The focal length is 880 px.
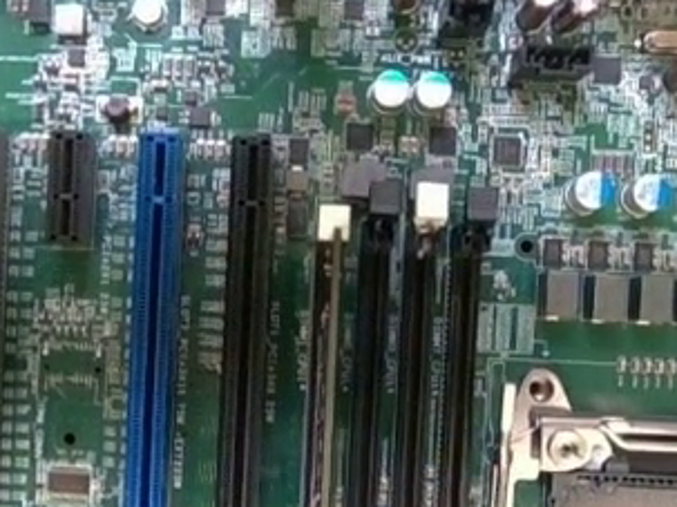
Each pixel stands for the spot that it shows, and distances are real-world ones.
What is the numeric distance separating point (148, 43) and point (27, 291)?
0.210 ft

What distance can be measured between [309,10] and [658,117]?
83 mm

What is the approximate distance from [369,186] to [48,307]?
79mm

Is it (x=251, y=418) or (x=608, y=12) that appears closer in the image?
(x=251, y=418)

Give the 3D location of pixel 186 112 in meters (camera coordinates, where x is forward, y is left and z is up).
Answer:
(0.205, 0.035, 0.032)

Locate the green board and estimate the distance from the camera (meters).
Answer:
(77,347), 0.199 meters

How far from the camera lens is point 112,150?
0.664 feet

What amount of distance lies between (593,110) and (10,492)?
161 millimetres

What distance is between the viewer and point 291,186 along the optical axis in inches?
7.97

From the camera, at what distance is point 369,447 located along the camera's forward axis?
197 millimetres

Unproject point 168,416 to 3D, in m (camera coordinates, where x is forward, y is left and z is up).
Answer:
(0.195, 0.038, -0.037)

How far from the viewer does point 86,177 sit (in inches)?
7.70

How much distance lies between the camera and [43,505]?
19.6 centimetres

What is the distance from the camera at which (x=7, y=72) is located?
0.20 meters

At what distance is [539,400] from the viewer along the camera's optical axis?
0.20 metres

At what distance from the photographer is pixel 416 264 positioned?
200mm
